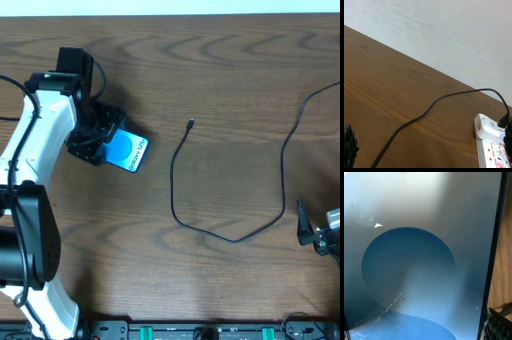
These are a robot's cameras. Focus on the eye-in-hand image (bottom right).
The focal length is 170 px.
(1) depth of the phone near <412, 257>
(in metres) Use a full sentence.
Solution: From the lens, the phone near <412, 257> is about 0.072 metres away.
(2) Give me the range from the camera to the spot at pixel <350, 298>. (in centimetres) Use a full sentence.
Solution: From where the picture was taken, the spot at pixel <350, 298> is about 7.8 centimetres away.
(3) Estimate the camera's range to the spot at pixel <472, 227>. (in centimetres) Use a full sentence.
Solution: Looking through the camera, the spot at pixel <472, 227> is about 7.1 centimetres away.
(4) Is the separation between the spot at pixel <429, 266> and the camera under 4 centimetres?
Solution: nope
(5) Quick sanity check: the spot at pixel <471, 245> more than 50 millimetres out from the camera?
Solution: yep
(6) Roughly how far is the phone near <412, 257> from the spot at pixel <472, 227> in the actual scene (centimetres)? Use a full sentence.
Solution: The segment joining the phone near <412, 257> and the spot at pixel <472, 227> has a length of 2.8 centimetres.
